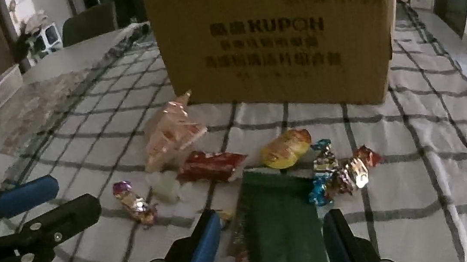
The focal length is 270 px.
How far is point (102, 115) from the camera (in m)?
0.321
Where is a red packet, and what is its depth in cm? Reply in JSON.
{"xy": [212, 167], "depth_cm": 20.2}
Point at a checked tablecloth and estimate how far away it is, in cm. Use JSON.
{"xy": [419, 175], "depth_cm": 18.5}
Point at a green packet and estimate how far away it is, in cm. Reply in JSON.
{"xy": [285, 235], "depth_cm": 15.2}
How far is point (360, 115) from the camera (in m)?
0.249
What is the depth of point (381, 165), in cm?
20.1
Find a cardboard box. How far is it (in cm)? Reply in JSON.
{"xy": [272, 28], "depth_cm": 21.5}
